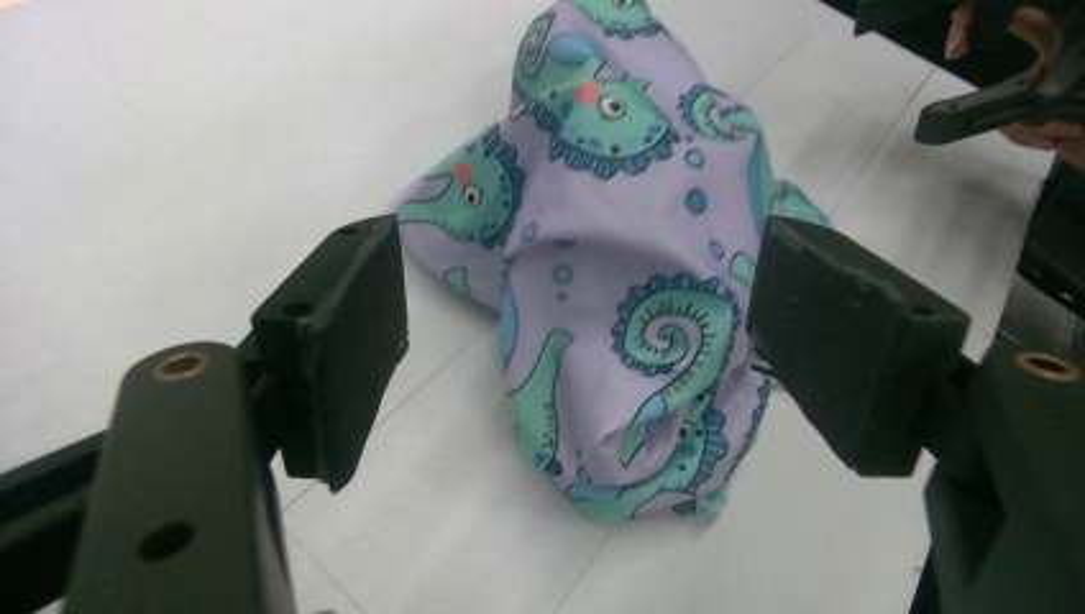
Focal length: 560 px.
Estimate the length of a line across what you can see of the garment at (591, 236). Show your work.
Actual size ≈ 15.1 cm
Opposite edges: (483, 129), (764, 409)
Size in the image = √((764 - 483)² + (409 - 129)²) = 397 px
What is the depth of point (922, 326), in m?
0.075
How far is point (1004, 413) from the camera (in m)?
0.065
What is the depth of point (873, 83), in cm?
42.5
